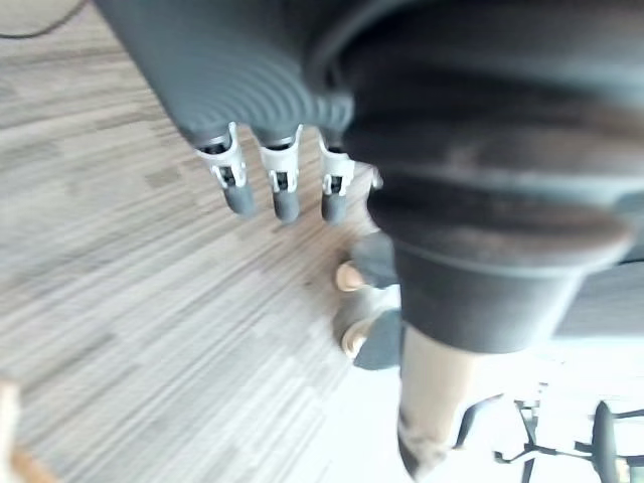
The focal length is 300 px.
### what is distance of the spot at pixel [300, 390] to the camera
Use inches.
29.0 inches

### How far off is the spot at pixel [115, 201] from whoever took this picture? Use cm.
54.0 centimetres

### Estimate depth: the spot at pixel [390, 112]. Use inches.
2.4 inches

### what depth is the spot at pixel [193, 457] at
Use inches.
21.3 inches

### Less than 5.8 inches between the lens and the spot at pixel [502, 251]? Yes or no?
yes

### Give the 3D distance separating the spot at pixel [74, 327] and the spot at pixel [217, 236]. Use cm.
28.8 centimetres

